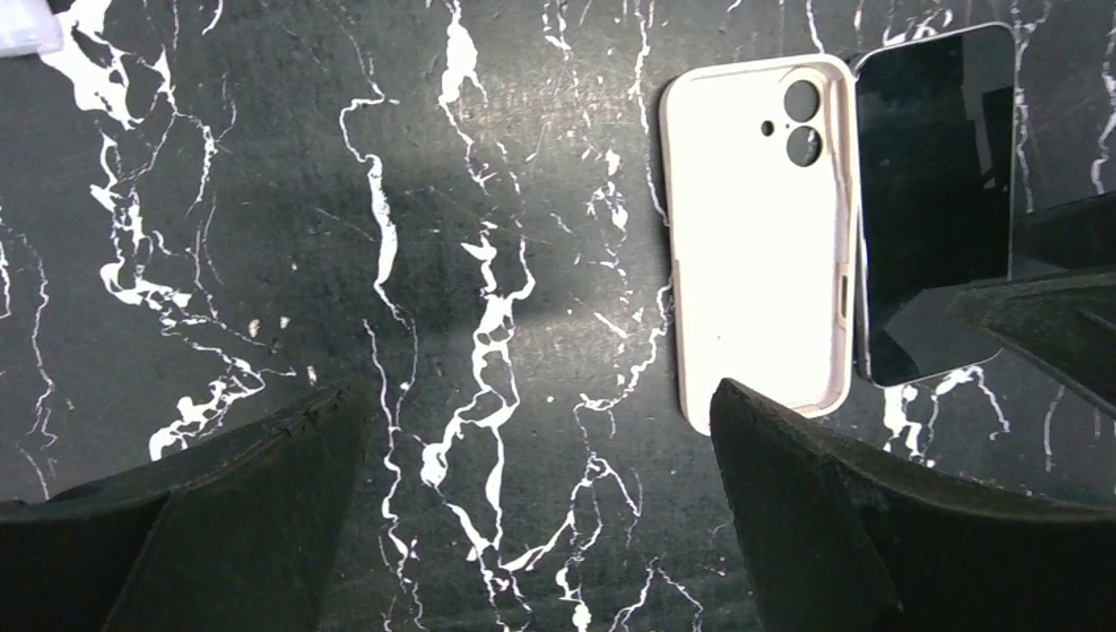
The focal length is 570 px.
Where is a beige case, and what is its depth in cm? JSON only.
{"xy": [761, 210], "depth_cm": 23.3}
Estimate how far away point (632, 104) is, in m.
0.218
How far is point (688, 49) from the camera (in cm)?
21.6
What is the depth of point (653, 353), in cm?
24.6
